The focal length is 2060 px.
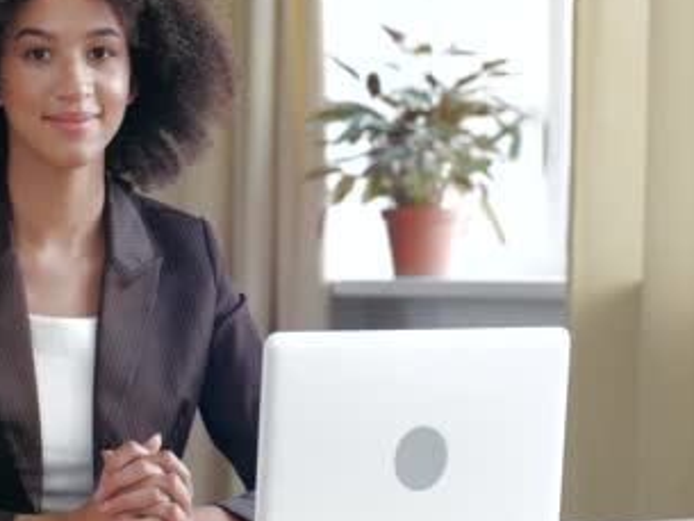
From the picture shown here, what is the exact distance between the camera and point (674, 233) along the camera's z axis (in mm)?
3094

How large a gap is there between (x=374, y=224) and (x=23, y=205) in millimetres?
2064

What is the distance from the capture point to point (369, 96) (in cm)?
412

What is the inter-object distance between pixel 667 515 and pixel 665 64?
2.22ft

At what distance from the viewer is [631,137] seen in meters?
3.27

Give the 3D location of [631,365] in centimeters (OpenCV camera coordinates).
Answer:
(45, 17, 326)

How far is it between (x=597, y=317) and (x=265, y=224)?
39.3 inches

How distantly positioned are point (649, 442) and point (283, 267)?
3.73 ft

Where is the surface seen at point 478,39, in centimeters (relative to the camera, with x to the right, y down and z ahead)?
(26, -44, 412)

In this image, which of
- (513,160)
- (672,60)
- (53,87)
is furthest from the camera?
(513,160)

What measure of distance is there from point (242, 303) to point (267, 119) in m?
1.70

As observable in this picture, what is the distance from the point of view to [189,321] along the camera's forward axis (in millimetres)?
2314

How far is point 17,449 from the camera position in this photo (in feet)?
7.14

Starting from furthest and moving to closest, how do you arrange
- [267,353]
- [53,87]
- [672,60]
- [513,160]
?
1. [513,160]
2. [672,60]
3. [53,87]
4. [267,353]

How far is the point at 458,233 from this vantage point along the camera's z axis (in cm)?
392

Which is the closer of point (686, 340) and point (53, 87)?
point (53, 87)

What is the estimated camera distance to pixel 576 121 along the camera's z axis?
3.30 meters

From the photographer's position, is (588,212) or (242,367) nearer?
(242,367)

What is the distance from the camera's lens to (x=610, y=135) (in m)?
3.27

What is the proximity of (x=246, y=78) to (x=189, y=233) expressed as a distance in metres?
1.72

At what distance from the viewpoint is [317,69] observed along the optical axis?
4019 millimetres

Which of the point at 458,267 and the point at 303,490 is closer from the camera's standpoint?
the point at 303,490

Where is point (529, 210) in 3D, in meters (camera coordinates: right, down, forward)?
(0.36, -0.10, 4.05)
